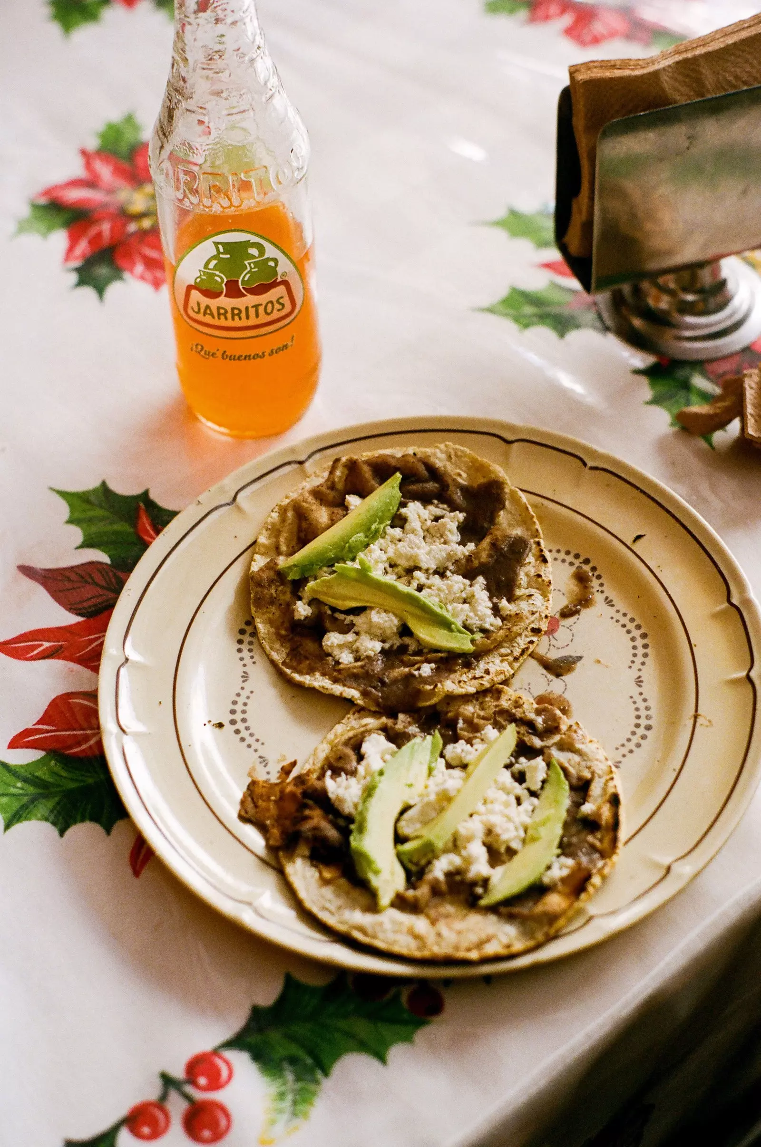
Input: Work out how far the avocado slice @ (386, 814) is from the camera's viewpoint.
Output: about 50.1 centimeters
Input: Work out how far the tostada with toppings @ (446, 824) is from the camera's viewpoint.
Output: about 49.7 centimeters
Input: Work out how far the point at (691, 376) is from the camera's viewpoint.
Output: about 66.2 centimeters
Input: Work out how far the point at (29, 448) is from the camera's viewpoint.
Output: about 64.7 centimeters
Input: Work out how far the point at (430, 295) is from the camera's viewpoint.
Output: about 70.1 centimeters
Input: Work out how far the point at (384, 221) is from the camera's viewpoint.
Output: about 73.6 centimeters
